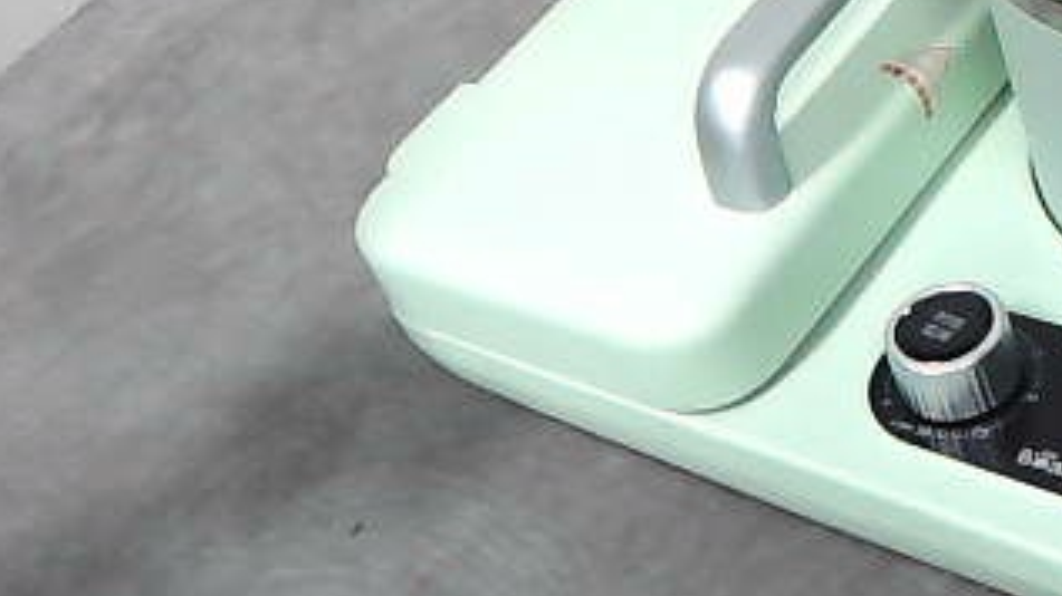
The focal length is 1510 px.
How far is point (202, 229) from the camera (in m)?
0.687
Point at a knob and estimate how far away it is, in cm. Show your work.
Location: (956, 363)
Opposite edges: (925, 297), (983, 414)
Span in the image = sqrt((983 - 925)^2 + (414 - 297)^2) = 131 px
Physical span ≈ 3.5 cm
Distance = focal length * physical span / span in the image = 1510 * 3.5 / 131 = 40.3 cm
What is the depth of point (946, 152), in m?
0.458
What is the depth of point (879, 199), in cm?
44.0
